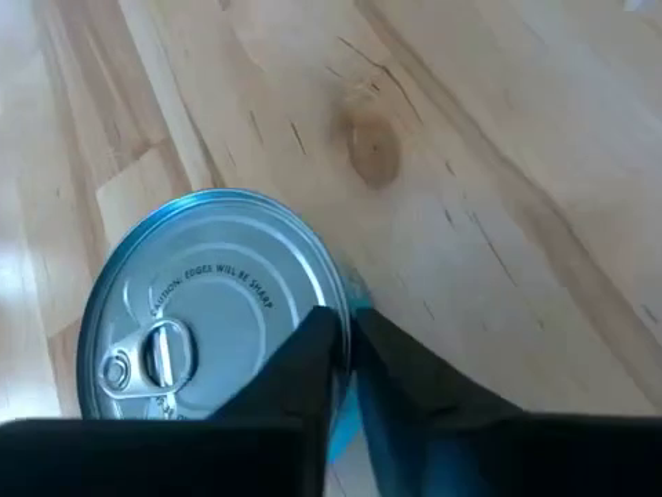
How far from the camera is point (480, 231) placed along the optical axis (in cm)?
11.8

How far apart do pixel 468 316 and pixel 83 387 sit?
0.345ft

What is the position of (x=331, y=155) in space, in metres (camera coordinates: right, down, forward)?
(0.000, -0.028, 0.136)

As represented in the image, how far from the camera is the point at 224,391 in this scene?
10.8 centimetres

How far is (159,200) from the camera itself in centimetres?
15.5

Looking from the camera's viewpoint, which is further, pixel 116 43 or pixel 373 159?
pixel 116 43

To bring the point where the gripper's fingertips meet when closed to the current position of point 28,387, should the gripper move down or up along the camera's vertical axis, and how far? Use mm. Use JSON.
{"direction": "down", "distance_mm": 31}

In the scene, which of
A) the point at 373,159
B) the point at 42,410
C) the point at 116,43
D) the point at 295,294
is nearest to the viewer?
the point at 295,294

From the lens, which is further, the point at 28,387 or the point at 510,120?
the point at 28,387

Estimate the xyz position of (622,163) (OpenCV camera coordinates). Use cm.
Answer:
(7.0, -2.0, 11.1)

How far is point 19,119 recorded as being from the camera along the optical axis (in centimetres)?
19.0

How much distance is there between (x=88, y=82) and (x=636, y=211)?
7.72 inches

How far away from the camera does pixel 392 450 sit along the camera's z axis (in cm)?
7.4

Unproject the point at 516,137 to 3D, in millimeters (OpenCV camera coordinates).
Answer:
(48, -29, 120)

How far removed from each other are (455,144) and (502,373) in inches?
2.40

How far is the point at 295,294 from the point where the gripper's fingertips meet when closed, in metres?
0.01

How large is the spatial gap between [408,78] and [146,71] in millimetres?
103

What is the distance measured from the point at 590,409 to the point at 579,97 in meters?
0.08

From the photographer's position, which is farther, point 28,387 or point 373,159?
point 28,387

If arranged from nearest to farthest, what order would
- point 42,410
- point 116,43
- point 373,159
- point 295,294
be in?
point 295,294, point 373,159, point 42,410, point 116,43

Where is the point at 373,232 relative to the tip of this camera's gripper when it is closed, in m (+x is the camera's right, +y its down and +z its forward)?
(0.008, -0.025, 0.018)

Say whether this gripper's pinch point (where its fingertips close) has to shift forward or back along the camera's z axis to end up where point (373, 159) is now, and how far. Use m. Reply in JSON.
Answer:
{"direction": "forward", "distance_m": 0.022}

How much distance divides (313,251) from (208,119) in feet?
0.24

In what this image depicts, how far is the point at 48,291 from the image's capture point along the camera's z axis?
0.16 metres

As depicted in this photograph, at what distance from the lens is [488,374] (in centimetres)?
11.1

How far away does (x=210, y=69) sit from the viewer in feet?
0.52

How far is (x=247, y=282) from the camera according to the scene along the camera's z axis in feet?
0.37
